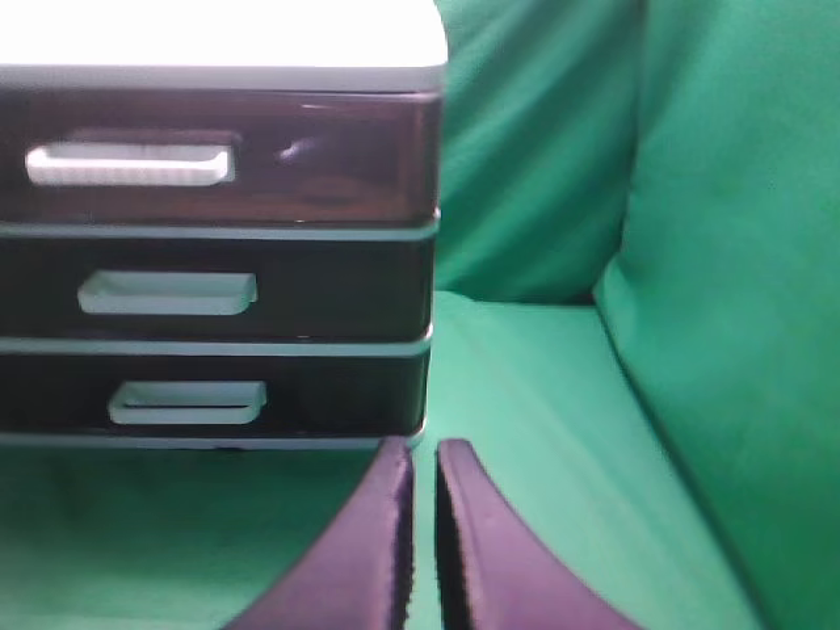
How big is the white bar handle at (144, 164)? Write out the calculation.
Physical size ≈ 10.8 cm
Opposite edges: (25, 163), (232, 165)
Apparent size = √((232 − 25)² + (165 − 163)²) = 207 px
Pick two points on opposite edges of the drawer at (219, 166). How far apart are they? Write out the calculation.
Physical size ≈ 7.9 cm
Opposite edges: (219, 225), (220, 90)
Apparent size = √((220 − 219)² + (225 − 90)²) = 135 px
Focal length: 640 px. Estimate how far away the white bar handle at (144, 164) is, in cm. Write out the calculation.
Distance = focal length × physical size ÷ apparent size = 640 × 10.8 ÷ 207 = 33.4 cm
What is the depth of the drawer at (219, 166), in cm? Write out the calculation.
Distance = focal length × physical size ÷ apparent size = 640 × 7.9 ÷ 135 = 37.5 cm
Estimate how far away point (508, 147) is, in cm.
67.1
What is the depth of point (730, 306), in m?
0.493
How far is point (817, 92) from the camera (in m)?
0.411
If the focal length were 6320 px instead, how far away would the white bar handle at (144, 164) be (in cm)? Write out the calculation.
Distance = focal length × physical size ÷ apparent size = 6320 × 10.8 ÷ 207 = 329.7 cm
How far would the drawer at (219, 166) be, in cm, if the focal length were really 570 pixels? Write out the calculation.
Distance = focal length × physical size ÷ apparent size = 570 × 7.9 ÷ 135 = 33.4 cm
